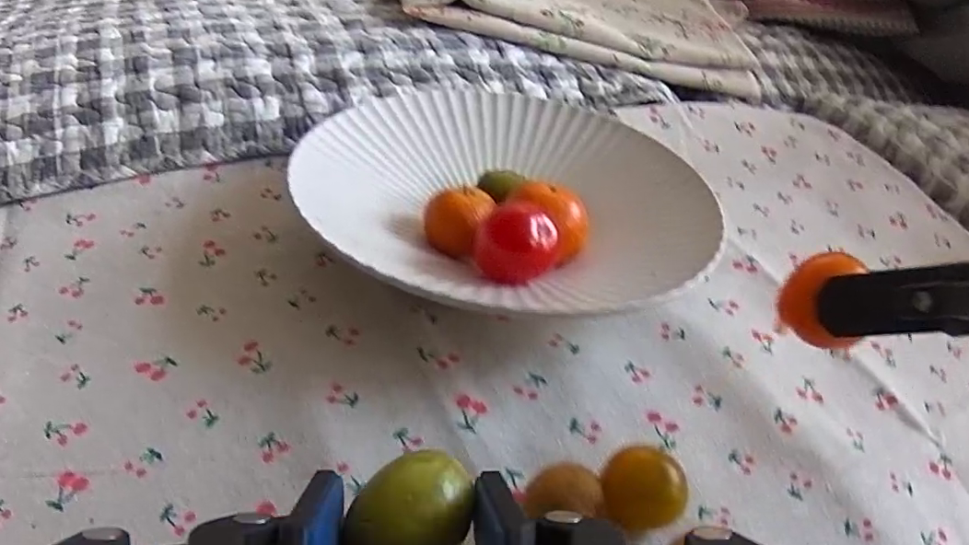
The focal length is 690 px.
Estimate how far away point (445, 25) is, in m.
0.474
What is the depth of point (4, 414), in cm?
24.1
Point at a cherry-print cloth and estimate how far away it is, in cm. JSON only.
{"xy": [149, 357], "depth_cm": 27.2}
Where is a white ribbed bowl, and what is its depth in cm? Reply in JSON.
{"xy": [364, 174], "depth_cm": 34.8}
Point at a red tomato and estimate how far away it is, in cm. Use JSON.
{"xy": [518, 245], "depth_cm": 28.0}
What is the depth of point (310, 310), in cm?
29.6
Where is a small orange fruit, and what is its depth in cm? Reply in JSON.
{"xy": [456, 212], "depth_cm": 31.2}
